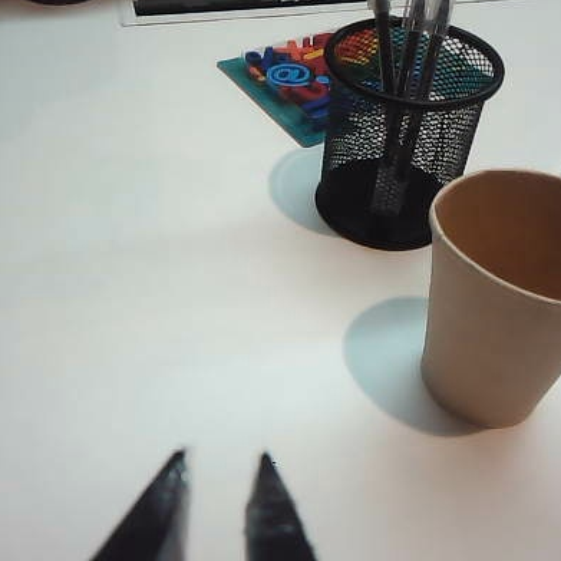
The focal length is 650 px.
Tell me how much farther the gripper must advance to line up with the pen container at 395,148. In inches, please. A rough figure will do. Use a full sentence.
The forward offset of the pen container at 395,148 from the gripper's fingertips along the approach axis is 9 inches.
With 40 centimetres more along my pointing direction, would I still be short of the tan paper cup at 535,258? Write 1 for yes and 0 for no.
0
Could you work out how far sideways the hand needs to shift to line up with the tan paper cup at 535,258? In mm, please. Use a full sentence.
The lateral move that lines the hand up with the tan paper cup at 535,258 is 117 millimetres right.
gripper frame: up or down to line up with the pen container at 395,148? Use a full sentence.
For pointing at the pen container at 395,148, the required vertical shift in the gripper's own frame is down.
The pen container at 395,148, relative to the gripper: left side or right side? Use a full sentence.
With respect to the fingers, the pen container at 395,148 is located on the right.
